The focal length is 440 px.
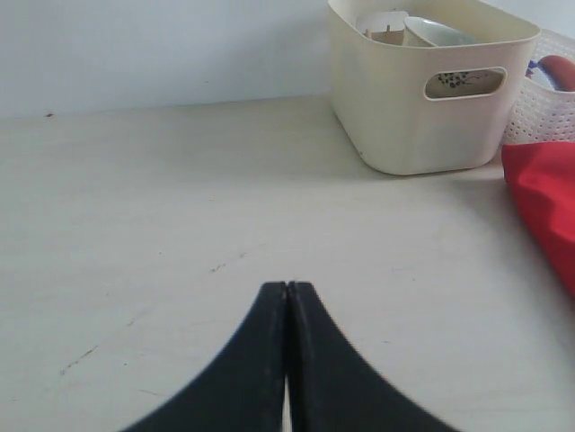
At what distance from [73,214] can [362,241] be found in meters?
0.29

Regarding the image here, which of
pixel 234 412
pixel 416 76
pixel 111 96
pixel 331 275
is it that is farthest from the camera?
pixel 111 96

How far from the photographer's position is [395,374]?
0.959 feet

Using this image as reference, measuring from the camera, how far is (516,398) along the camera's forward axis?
27.7 cm

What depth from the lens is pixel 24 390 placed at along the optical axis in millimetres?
294

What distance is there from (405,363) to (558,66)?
0.45 metres

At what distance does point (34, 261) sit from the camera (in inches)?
15.57

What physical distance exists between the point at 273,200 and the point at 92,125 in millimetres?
320

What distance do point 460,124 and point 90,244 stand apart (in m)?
0.38

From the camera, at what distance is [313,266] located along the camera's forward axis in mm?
377

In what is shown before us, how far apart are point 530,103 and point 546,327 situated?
26.2 cm

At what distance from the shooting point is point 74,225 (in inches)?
17.17

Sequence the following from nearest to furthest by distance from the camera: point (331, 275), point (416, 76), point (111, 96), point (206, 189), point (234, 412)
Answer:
point (234, 412)
point (331, 275)
point (416, 76)
point (206, 189)
point (111, 96)

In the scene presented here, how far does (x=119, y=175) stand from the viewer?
1.671 feet

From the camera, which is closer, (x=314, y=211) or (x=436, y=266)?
(x=436, y=266)

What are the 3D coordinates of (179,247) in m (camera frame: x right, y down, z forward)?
(-0.097, 0.047, 0.402)

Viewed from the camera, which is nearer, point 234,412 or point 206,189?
point 234,412

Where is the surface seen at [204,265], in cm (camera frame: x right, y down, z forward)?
(-7.1, 6.0, 38.2)

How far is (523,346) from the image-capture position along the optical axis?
30.7 cm

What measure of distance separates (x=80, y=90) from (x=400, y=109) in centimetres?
45.7

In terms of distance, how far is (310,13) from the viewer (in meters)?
0.62

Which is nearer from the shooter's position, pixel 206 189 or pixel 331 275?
pixel 331 275

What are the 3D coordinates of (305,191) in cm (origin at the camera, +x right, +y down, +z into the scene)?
(2.0, -0.6, 47.2)
